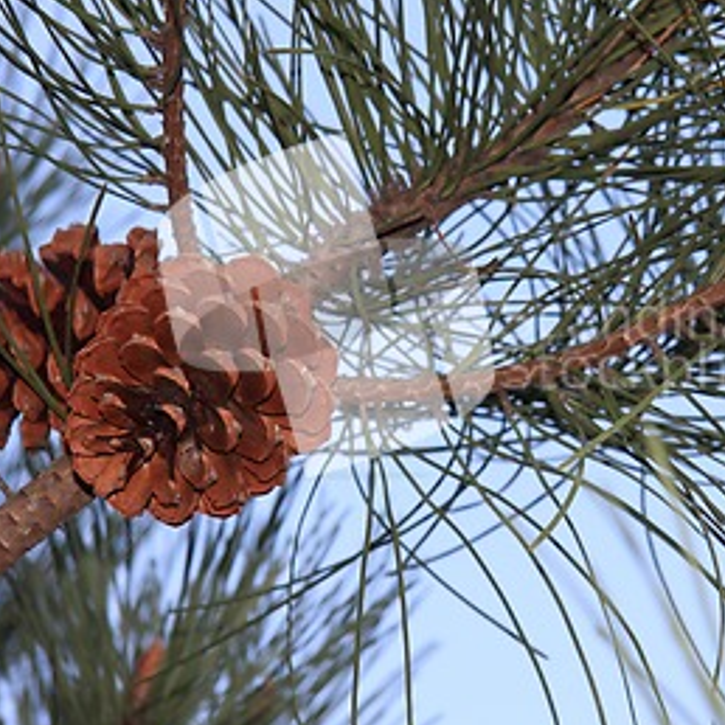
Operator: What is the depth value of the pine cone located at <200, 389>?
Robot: 62.4 centimeters
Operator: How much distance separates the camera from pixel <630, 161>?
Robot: 66.9 centimeters
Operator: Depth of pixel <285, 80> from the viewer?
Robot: 69.2 centimeters
